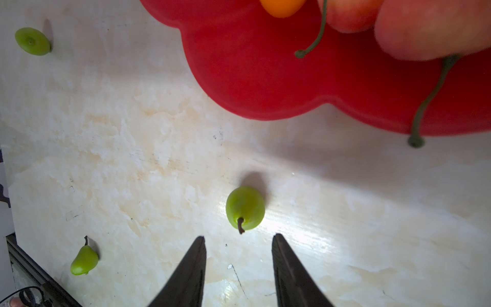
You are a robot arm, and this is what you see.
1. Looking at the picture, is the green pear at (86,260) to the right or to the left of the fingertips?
left
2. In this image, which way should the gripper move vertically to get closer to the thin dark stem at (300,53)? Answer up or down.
up
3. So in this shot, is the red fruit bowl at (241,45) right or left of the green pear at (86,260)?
right
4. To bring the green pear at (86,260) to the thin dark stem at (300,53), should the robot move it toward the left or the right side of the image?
right
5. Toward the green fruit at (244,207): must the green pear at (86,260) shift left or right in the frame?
right
